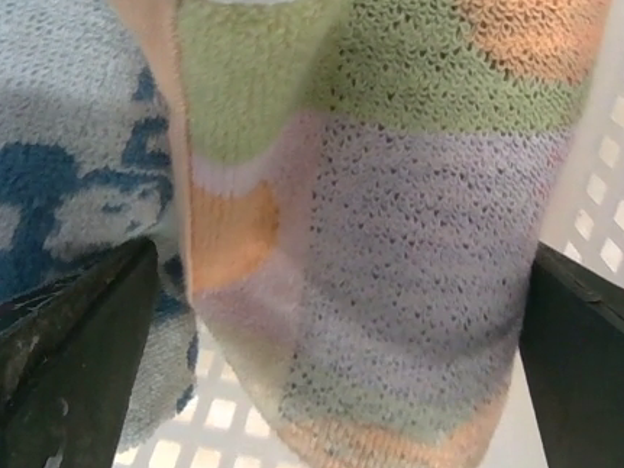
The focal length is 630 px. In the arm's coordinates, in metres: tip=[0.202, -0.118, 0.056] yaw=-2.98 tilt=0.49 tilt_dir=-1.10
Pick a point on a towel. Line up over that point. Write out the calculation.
Towel: at (369, 58)
Spot straight below the gripper: (334, 247)
Gap right in the image: about 0.011 m
Gap up in the image: about 0.054 m
Image right, in the arm's axes = (cos(yaw), sin(yaw)) = (cos(-2.98), sin(-2.98)) = (-0.987, -0.161)
Image up, in the arm's axes = (-sin(yaw), cos(yaw)) = (0.161, -0.987)
Move = gap right * image right + gap up * image up = 0.011 * (-0.987, -0.161) + 0.054 * (0.161, -0.987) = (-0.002, -0.055) m
New position = tip + move = (0.202, -0.118) + (-0.002, -0.055) = (0.200, -0.173) m
Distance to move = sqrt((-0.002)^2 + (-0.055)^2) = 0.055 m
Lined up before moving (within 0.02 m)? 0.055 >= 0.02, so no
